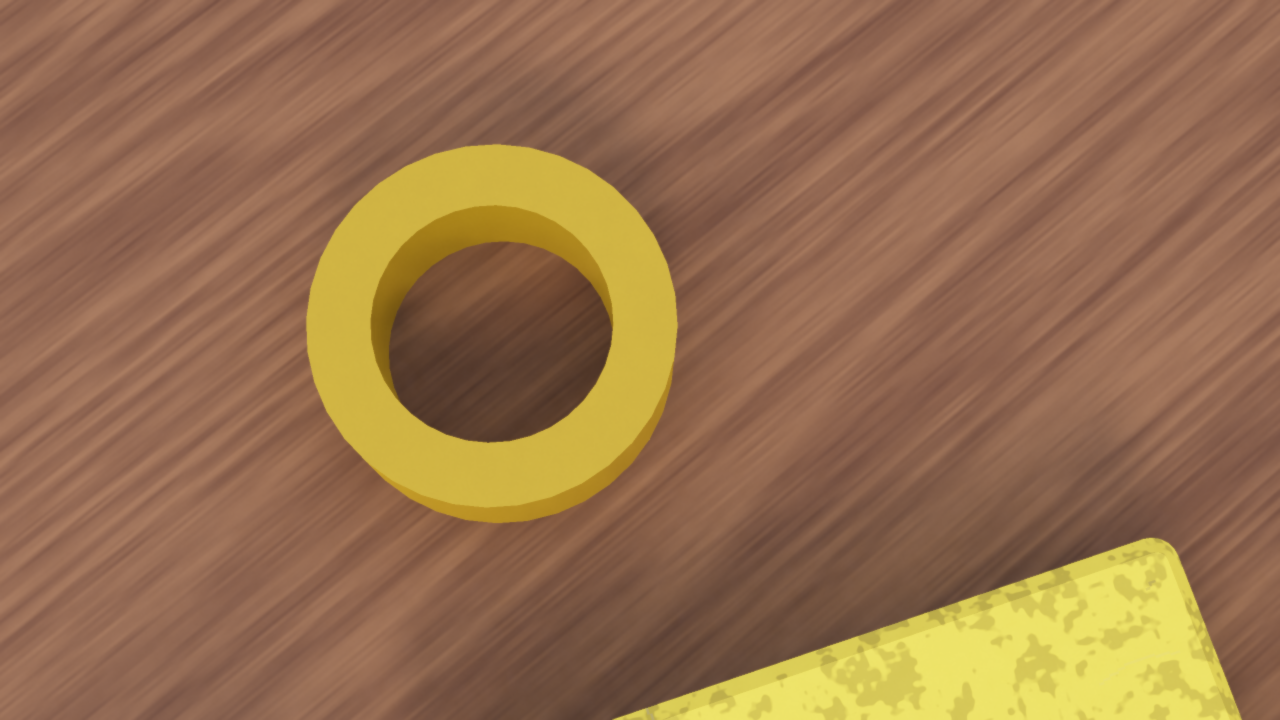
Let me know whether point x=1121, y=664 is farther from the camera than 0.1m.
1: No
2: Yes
2
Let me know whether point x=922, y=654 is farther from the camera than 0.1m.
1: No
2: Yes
2
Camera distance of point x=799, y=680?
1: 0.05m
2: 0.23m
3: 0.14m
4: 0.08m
2
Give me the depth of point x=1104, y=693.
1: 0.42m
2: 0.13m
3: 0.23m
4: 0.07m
3
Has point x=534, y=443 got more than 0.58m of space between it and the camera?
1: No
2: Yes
1
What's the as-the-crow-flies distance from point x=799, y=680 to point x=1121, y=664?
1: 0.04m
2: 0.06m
1
